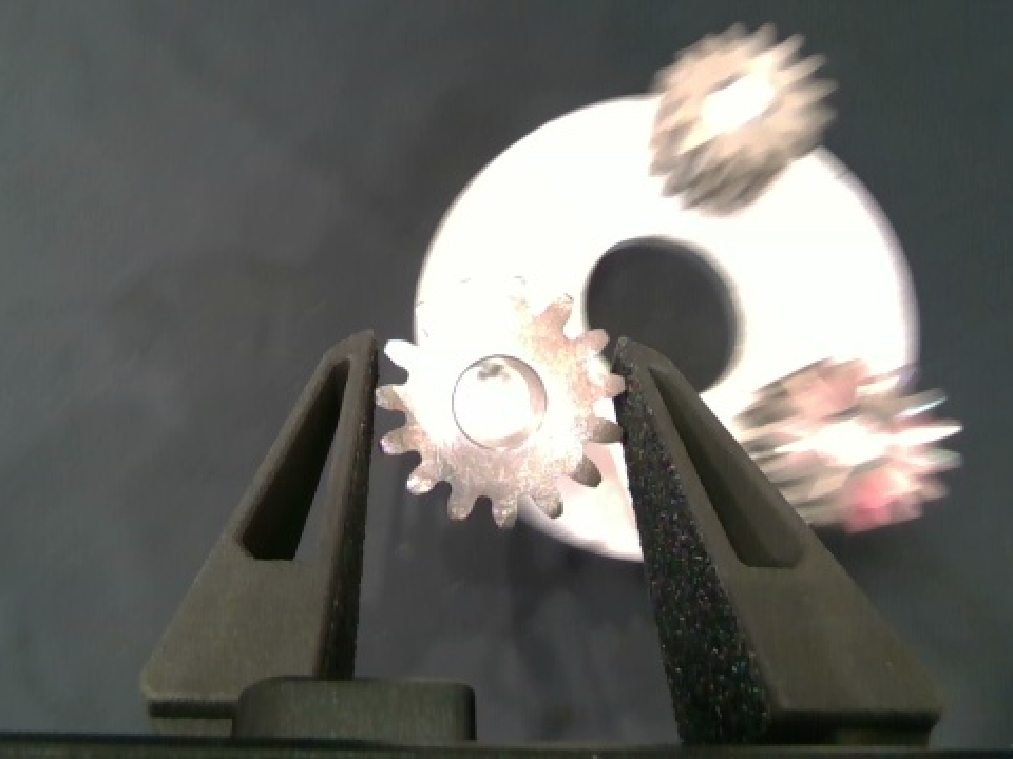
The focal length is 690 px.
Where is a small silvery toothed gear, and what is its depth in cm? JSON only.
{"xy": [843, 435], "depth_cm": 16.3}
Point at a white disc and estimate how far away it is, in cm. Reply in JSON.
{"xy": [566, 199], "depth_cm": 20.3}
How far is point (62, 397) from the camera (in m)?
0.21
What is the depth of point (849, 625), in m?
0.07
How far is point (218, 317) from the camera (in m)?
0.21
